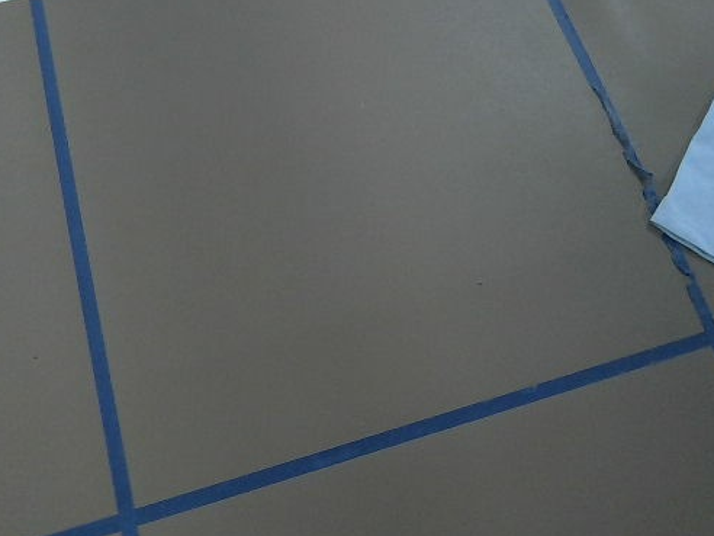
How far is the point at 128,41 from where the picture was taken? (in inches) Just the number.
19.9
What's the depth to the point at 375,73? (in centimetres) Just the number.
51.5
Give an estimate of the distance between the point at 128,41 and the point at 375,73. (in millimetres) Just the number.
191
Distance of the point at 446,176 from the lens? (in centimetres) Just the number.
49.4
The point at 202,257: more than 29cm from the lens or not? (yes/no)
Yes
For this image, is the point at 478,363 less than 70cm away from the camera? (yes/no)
Yes
